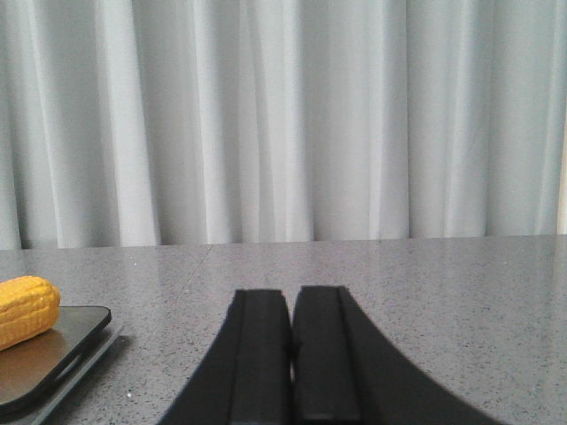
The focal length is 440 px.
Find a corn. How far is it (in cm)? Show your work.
Location: (27, 308)
Edge pixels: (30, 276), (30, 338)
Apparent span = 338 - 276 = 62 px
Real span ≈ 4.8 cm
Distance = focal length * real span / apparent span = 440 * 4.8 / 62 = 34.1 cm
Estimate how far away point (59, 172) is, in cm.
71.5
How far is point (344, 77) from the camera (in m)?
0.72
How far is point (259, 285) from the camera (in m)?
0.54
